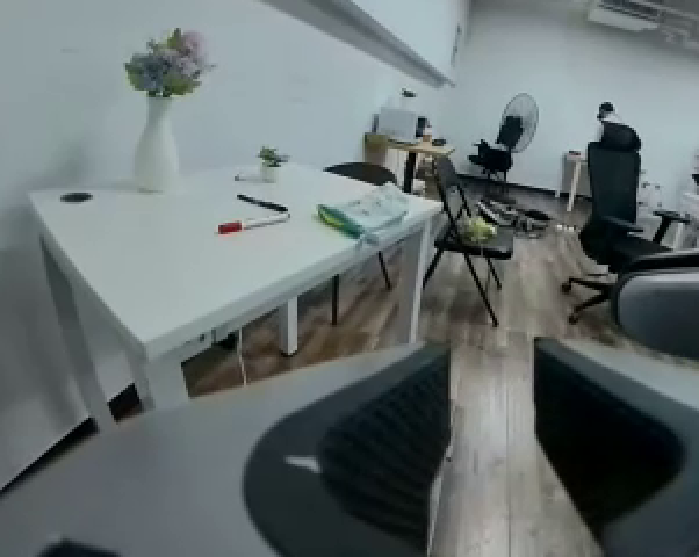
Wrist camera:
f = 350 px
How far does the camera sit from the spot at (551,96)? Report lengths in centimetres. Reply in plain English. Its depth is about 375 cm.
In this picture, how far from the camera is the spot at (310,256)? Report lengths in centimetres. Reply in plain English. Its depth is about 58 cm.
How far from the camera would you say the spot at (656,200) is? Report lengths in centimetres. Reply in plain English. Depth: 339 cm.
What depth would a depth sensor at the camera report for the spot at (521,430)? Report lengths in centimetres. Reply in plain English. 112 cm or so.
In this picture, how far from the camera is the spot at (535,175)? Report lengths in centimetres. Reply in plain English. About 426 cm from the camera.
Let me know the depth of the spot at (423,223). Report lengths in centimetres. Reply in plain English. I'd estimate 90 cm.
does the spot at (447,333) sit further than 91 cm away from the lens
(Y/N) Y
